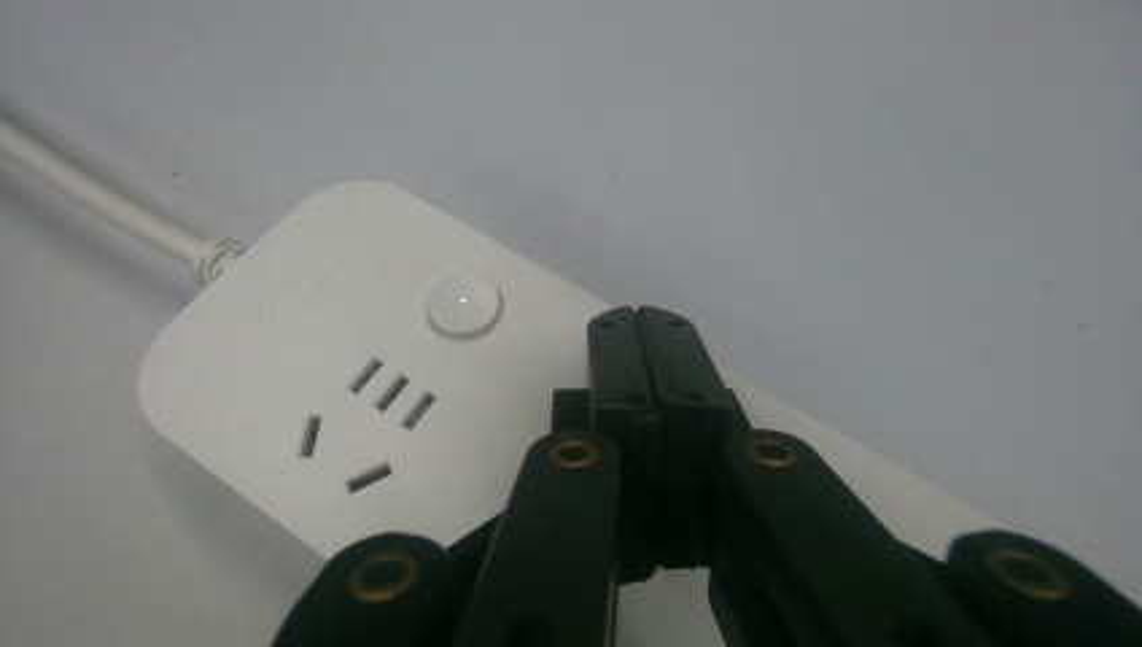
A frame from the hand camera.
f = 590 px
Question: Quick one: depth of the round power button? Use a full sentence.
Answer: In this image, the depth of the round power button is roughly 115 millimetres.

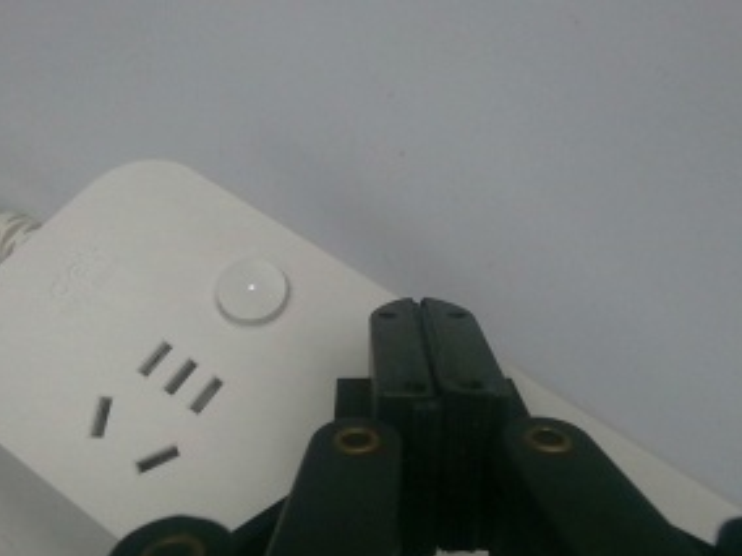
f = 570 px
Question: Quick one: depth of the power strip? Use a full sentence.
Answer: In this image, the depth of the power strip is roughly 107 millimetres.

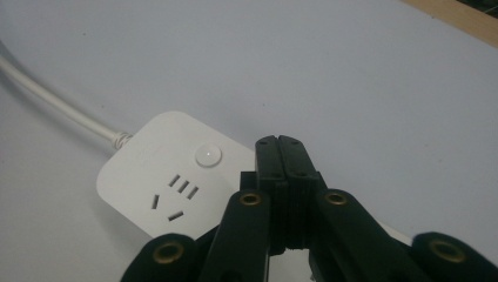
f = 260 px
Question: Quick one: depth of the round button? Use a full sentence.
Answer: In this image, the depth of the round button is roughly 144 millimetres.

